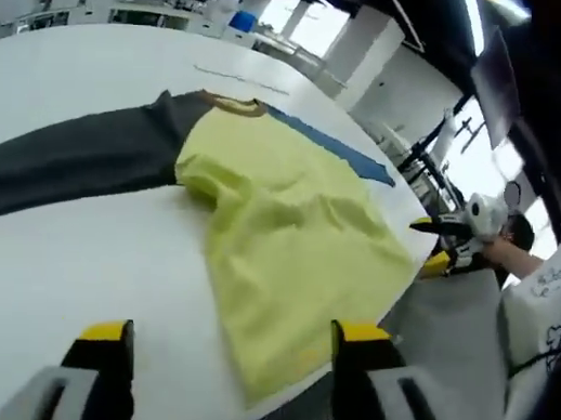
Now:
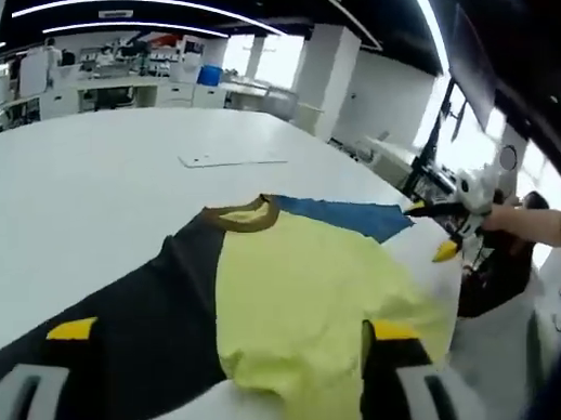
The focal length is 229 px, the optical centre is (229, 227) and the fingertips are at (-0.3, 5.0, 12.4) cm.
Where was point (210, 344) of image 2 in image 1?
[172, 156]
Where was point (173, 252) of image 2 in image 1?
[165, 103]
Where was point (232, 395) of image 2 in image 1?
[174, 194]
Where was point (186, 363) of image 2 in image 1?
[146, 162]
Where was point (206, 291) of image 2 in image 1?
[182, 129]
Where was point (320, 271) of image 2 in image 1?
[286, 154]
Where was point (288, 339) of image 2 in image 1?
[241, 174]
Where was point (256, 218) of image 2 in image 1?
[243, 108]
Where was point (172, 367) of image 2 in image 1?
[133, 162]
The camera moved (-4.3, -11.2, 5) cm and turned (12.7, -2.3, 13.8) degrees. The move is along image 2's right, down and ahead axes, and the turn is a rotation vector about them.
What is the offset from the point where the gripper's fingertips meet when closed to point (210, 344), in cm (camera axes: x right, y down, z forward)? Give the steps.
Match in image 1: (172, 156)
Lens distortion: too large to triangulate
Estimated depth: about 18.7 cm
Right of the camera: about -1.7 cm
Down from the camera: about 10.6 cm
From the fingertips = (right, down, depth) - fingertips = (-1.7, 10.6, 18.7) - (-0.3, 5.0, 12.4) = (-1.4, 5.6, 6.3) cm
Between the fingers? no
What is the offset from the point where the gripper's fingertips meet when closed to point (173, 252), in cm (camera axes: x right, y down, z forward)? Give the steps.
Match in image 1: (165, 103)
Lens distortion: too large to triangulate
Estimated depth: about 26.5 cm
Right of the camera: about -6.7 cm
Down from the camera: about 3.0 cm
From the fingertips = (right, down, depth) - fingertips = (-6.7, 3.0, 26.5) - (-0.3, 5.0, 12.4) = (-6.4, -2.0, 14.1) cm
Between the fingers? no
